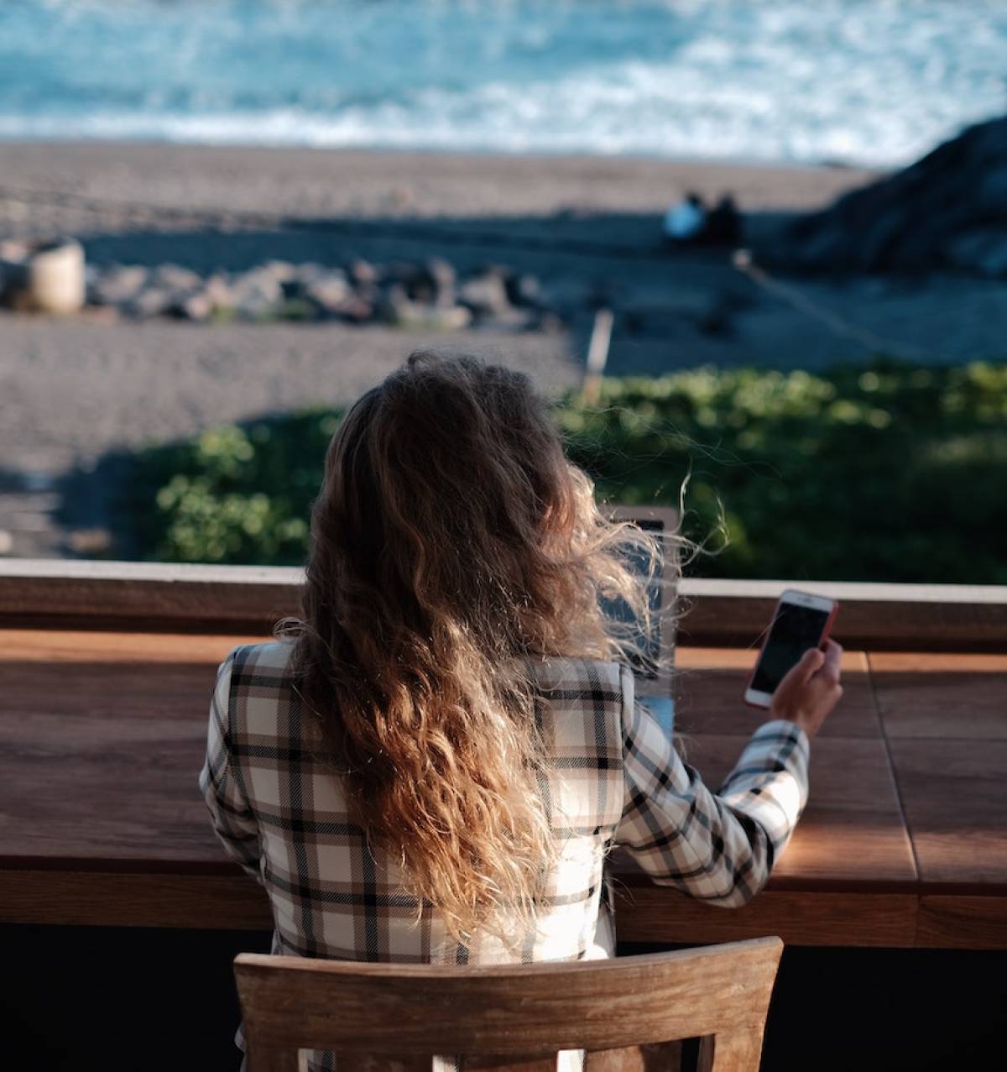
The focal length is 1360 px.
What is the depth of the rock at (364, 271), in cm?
1236.7
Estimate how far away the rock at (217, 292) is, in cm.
1158.6
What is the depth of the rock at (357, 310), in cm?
1114.8
